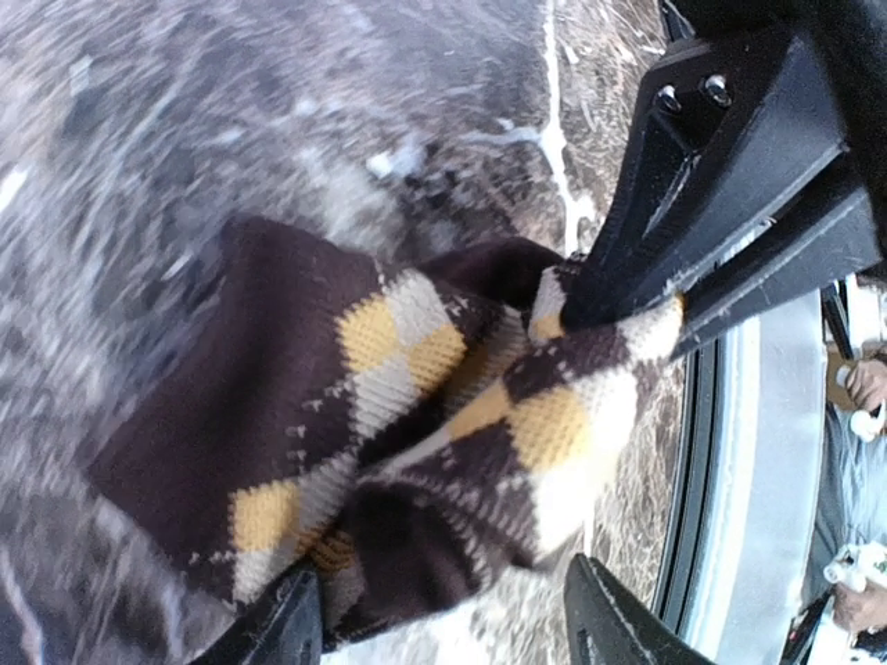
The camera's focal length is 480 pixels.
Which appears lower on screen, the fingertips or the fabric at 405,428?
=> In the 2D image, the fingertips appear lower than the fabric at 405,428.
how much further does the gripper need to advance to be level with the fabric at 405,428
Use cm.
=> The fingertips would draw even with the fabric at 405,428 after a forward move of 1.0cm.
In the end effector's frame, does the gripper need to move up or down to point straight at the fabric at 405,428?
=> In gripper coordinates, pointing straight at the fabric at 405,428 requires the gripper to move up.
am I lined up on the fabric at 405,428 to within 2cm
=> no
